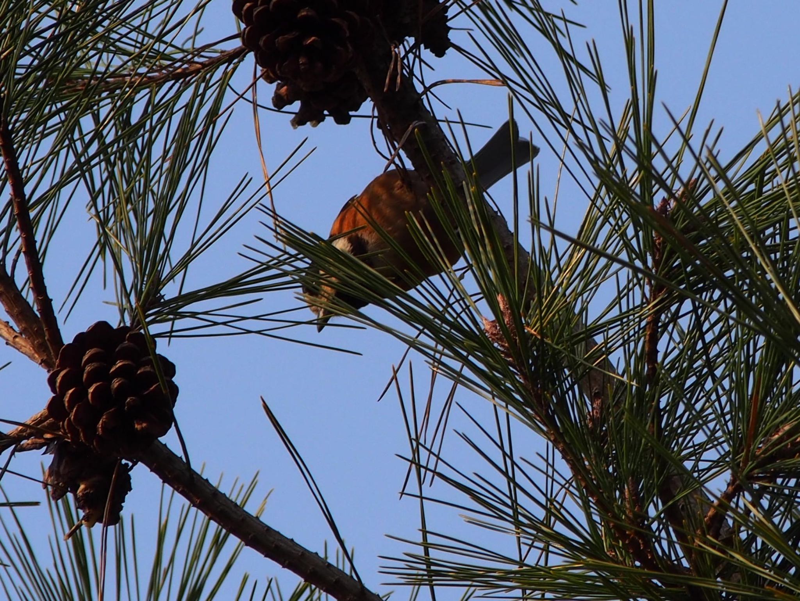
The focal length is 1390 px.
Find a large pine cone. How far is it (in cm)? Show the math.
Location: (110, 390)
Edges: (75, 337), (147, 445)
Span in pixels = sqrt((147 - 75)^2 + (445 - 337)^2) = 130 px
True span: about 5.5 cm
Distance from the camera = focal length * true span / span in pixels = 1390 * 5.5 / 130 = 58.8 cm
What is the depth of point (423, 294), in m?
0.556
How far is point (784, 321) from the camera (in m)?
0.477
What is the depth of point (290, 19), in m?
0.622
